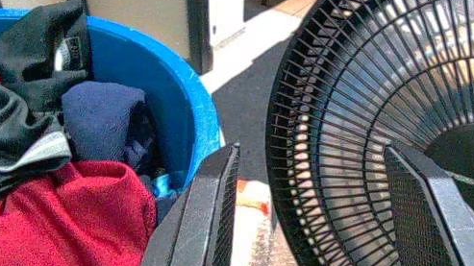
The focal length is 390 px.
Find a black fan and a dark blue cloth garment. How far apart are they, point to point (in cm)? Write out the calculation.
Black fan: pixel (438, 48), depth: about 25.1 cm
Dark blue cloth garment: pixel (108, 122), depth: about 24.8 cm
Gap across the image: about 21.7 cm
Depth gap = 25.1 - 24.8 = 0.3 cm
Total distance = sqrt(gap across the image^2 + depth gap^2) = sqrt(21.7^2 + 0.3^2) = 21.7 cm
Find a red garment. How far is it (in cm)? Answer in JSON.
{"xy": [61, 243], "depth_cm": 20.2}
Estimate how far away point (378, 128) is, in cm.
28.7
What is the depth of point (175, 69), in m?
0.257
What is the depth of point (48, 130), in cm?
23.8
